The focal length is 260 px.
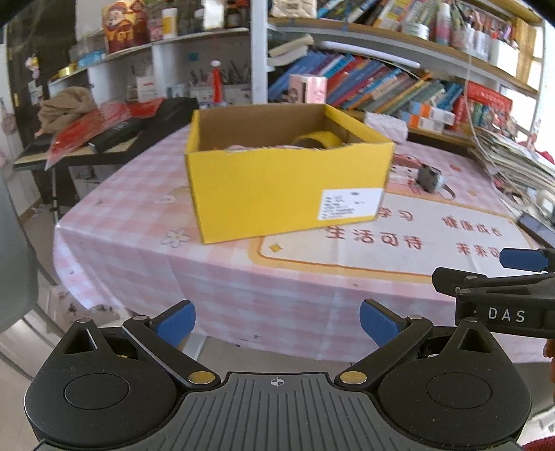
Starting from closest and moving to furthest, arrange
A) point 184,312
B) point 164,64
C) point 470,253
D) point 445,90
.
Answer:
point 184,312 → point 470,253 → point 445,90 → point 164,64

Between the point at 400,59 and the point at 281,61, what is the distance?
0.356 meters

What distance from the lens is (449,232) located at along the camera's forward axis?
329 millimetres

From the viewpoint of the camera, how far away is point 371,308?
12.0cm

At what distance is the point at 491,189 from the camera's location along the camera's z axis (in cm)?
46.7

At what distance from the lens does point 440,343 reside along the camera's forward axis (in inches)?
3.02

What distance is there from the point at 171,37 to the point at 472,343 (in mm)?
1021

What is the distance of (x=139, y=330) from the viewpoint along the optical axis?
8.0 cm

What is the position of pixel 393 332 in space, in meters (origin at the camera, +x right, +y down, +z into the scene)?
(0.048, 0.039, 0.096)

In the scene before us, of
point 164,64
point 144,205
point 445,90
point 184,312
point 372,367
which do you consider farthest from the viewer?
point 164,64

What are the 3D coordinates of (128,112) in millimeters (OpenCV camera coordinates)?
(-483, -408, 659)

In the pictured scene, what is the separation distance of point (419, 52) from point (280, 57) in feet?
1.511

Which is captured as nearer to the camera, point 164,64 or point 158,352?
point 158,352

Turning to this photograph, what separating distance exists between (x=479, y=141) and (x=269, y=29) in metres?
0.700

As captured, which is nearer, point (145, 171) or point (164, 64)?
point (145, 171)

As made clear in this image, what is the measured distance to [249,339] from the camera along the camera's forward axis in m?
0.357

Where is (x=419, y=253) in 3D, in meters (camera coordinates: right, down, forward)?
(0.180, 0.018, 0.296)

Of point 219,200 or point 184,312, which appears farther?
point 219,200

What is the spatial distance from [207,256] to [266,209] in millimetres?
85

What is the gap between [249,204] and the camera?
0.904 ft

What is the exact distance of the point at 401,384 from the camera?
53mm

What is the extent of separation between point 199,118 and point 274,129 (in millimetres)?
132

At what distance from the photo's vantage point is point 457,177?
495 millimetres
